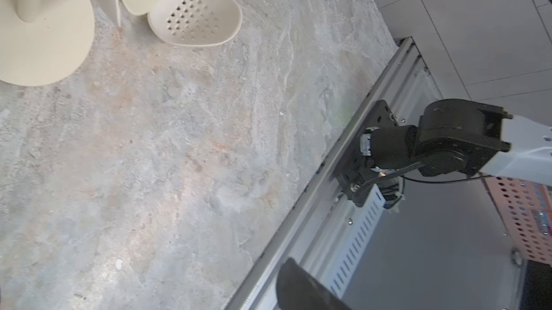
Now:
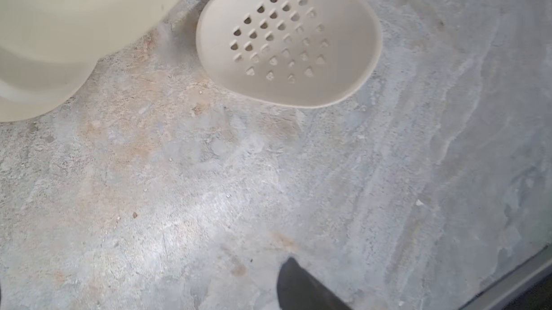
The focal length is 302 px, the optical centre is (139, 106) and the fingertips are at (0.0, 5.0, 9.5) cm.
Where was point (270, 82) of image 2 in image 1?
[194, 41]
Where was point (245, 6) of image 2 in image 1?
[169, 7]
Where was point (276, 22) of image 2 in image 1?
[188, 14]
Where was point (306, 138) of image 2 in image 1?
[217, 82]
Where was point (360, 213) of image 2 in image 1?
[255, 123]
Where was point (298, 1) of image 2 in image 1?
[197, 2]
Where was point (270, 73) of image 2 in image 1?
[192, 38]
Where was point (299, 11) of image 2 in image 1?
[198, 7]
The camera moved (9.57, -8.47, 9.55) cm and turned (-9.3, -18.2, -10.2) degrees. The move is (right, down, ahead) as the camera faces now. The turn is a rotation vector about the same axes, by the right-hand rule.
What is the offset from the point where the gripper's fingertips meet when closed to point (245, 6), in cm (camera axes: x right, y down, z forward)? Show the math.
In image 1: (169, 7)
Lens distortion: small
Without the rotation = (169, 7) rotated by (9.3, 18.2, 10.2) degrees = (305, -47)
Parallax in x = 305 - 245 = 60 px
Pixels from centre = 305 - 139 = 166 px
Depth = (focal length * move right - pixels from centre * move ahead) / parallax = (302 * 9.57 - 166 * 9.55) / 60 = (2890.14 - 1585.3) / 60 = 1304.84 / 60 = 21.7 cm
Right of the camera ≈ 7.6 cm
Down from the camera ≈ -6.7 cm
From the fingertips = (right, down, depth) - fingertips = (7.6, -6.7, 21.7) - (0.0, 5.0, 9.5) = (7.6, -11.7, 12.2) cm
Between the fingers? no
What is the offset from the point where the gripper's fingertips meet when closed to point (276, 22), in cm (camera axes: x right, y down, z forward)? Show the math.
In image 1: (188, 14)
Lens distortion: small, but non-square pixels can throw off triangulation
Estimated depth ≈ 22.6 cm
Right of the camera ≈ 10.3 cm
Down from the camera ≈ -5.9 cm
From the fingertips = (right, down, depth) - fingertips = (10.3, -5.9, 22.6) - (0.0, 5.0, 9.5) = (10.3, -10.9, 13.1) cm
Between the fingers? no
